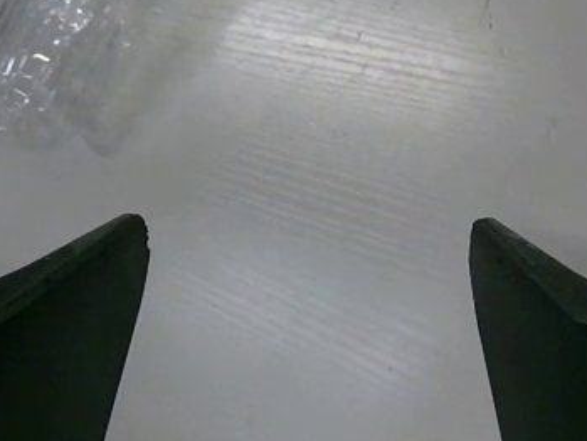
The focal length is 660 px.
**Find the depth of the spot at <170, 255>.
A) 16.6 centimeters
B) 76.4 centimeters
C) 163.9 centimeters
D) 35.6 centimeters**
D)

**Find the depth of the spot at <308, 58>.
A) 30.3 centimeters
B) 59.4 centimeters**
A)

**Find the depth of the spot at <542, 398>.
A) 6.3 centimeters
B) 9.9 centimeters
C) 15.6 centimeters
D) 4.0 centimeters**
B)

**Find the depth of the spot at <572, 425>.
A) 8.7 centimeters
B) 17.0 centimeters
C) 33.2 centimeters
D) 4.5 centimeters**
A)

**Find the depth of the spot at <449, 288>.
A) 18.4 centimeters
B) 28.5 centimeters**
B)

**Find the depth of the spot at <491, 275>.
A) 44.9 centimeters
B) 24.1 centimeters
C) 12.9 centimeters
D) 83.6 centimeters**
C)

